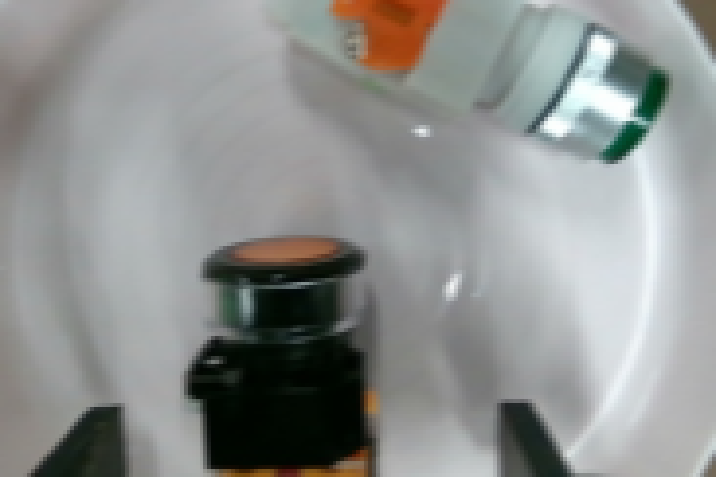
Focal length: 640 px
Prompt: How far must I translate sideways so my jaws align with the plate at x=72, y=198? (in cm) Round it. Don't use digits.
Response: Six centimetres to the left

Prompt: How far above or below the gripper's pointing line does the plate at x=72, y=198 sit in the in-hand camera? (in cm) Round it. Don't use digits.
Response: Six centimetres up

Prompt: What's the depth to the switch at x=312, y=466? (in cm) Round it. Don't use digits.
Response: Thirteen centimetres

